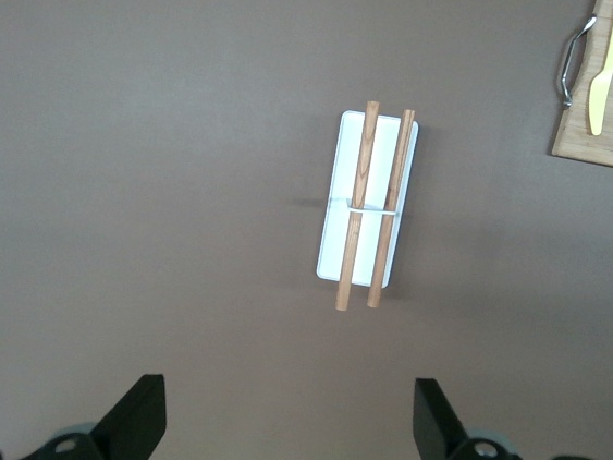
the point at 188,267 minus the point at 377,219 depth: 124 millimeters
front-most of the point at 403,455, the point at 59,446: the point at 59,446
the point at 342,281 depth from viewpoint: 500 millimeters
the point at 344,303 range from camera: 501 millimeters
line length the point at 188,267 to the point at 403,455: 452 millimeters
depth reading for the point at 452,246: 604 millimeters
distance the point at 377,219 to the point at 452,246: 155 millimeters
